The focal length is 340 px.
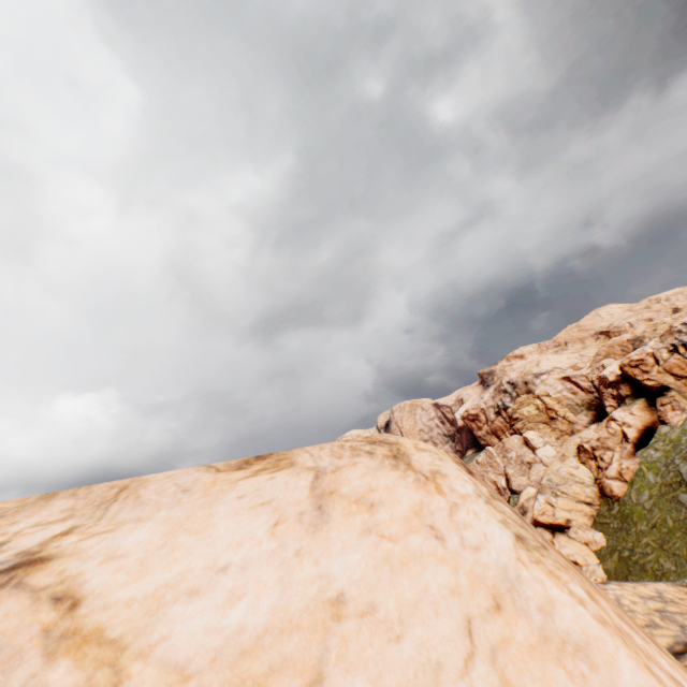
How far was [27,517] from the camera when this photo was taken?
3.99 m

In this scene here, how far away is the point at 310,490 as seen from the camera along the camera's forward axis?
486 cm

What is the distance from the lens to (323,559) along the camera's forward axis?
3.78m

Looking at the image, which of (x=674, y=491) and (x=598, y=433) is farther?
(x=598, y=433)

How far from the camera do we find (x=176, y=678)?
267 centimetres

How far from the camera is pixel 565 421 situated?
138 feet

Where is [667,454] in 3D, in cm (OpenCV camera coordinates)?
(2634, 904, 2795)

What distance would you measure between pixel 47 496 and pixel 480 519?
18.6 feet

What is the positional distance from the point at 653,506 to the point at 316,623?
34215 millimetres

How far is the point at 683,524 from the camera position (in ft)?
76.6

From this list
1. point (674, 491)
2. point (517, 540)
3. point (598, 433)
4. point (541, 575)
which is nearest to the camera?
point (541, 575)

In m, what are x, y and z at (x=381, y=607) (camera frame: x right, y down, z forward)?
(0.37, 2.56, 3.34)

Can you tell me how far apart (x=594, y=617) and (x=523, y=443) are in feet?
145

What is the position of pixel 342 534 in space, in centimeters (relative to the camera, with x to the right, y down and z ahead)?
(-1, 231, 416)

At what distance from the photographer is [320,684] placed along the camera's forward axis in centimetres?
270

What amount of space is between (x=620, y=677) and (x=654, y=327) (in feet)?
158

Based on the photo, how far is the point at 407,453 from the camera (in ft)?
19.9

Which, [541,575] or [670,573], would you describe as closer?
[541,575]

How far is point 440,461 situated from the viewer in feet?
19.6

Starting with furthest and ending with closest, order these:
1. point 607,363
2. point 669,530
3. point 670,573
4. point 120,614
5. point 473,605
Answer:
point 607,363
point 669,530
point 670,573
point 473,605
point 120,614

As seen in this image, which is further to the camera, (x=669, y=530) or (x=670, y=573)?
(x=669, y=530)

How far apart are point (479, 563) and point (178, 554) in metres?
3.35

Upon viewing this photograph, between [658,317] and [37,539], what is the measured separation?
10467 cm
